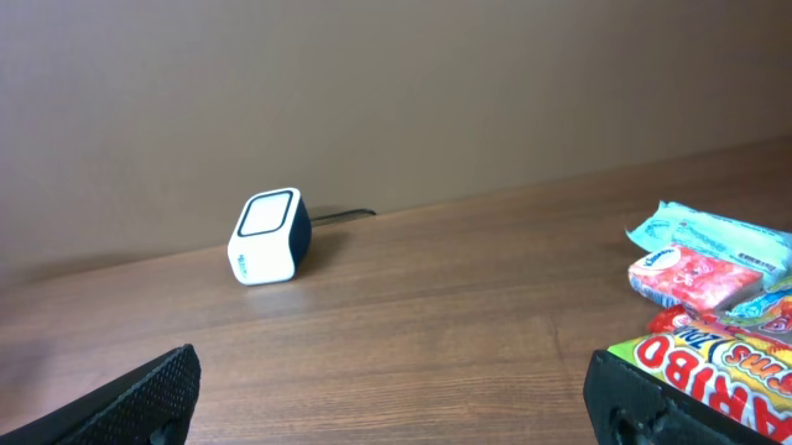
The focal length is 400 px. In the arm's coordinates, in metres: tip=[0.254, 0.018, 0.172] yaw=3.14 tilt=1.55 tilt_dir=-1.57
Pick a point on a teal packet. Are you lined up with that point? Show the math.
Teal packet: at (749, 245)
Spot straight below the gripper: below the picture
Gap right in the picture: about 0.270 m
Gap up in the picture: about 0.226 m
Picture right, in the arm's axes = (cos(yaw), sin(yaw)) = (cos(3.14), sin(3.14)) = (-1.000, 0.002)
Picture up, in the arm's axes = (-sin(yaw), cos(yaw)) = (-0.002, -1.000)
Move = gap right * picture right + gap up * picture up = 0.270 * (-1.000, 0.002) + 0.226 * (-0.002, -1.000) = (-0.270, -0.225) m
Goal = tip + move = (0.254, 0.018) + (-0.270, -0.225) = (-0.016, -0.207) m
Distance to move = sqrt((-0.270)^2 + (-0.225)^2) = 0.351 m
Lined up (within 0.02 m)? 0.351 >= 0.02, so no
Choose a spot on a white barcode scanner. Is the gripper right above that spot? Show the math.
White barcode scanner: at (270, 239)
Spot straight below the gripper: below the picture
Gap right in the picture: about -0.195 m
Gap up in the picture: about 0.381 m
Picture right, in the arm's axes = (cos(yaw), sin(yaw)) = (cos(3.14), sin(3.14)) = (-1.000, 0.002)
Picture up, in the arm's axes = (-sin(yaw), cos(yaw)) = (-0.002, -1.000)
Move = gap right * picture right + gap up * picture up = -0.195 * (-1.000, 0.002) + 0.381 * (-0.002, -1.000) = (0.194, -0.381) m
Goal = tip + move = (0.254, 0.018) + (0.194, -0.381) = (0.448, -0.363) m
Distance to move = sqrt(0.194^2 + (-0.381)^2) = 0.428 m
Lined up (within 0.02 m)? 0.428 >= 0.02, so no
